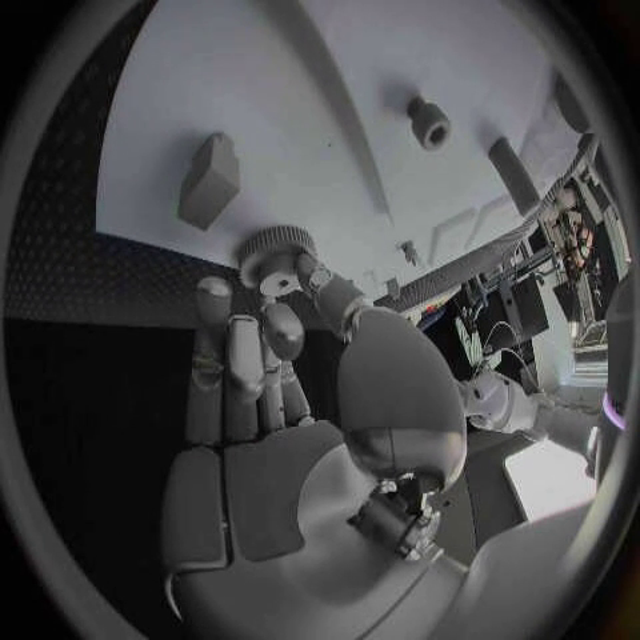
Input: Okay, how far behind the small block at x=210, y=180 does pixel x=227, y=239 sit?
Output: 6 cm
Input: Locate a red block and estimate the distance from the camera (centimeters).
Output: This photo doesn't show any red block.
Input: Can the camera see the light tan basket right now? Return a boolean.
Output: False
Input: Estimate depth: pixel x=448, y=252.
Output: 21 cm
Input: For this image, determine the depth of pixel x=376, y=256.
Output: 19 cm
